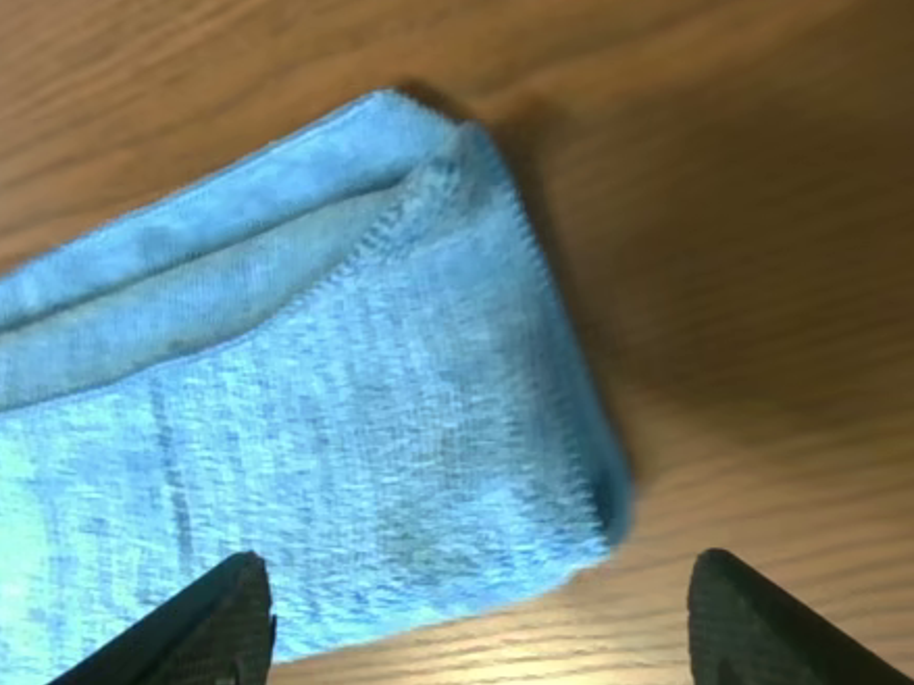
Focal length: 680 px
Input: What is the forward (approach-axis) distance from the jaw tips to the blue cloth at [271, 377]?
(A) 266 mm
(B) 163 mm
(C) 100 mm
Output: C
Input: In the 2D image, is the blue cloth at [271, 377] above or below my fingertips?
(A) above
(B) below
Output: A
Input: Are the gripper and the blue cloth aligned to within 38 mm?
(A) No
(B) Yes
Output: A
